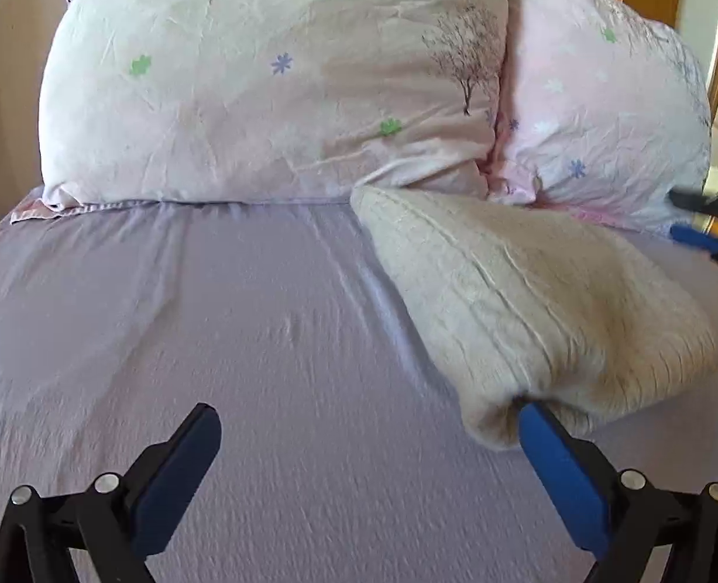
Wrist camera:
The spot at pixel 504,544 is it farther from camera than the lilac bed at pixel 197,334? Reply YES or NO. NO.
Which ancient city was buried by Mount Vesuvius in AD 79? Pompeii was buried by the eruption of Mount Vesuvius in AD 79.
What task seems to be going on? A robot seems to be folding or moving a piece of clothing on a bed.
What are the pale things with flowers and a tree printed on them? They are pillows in printed pillowcases.
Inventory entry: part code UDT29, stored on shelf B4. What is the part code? The part code is UDT29.
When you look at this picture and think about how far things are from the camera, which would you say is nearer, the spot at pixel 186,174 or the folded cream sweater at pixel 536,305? folded cream sweater at pixel 536,305
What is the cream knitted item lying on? Bed
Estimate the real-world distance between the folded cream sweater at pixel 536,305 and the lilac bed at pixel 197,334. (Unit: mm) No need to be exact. 186
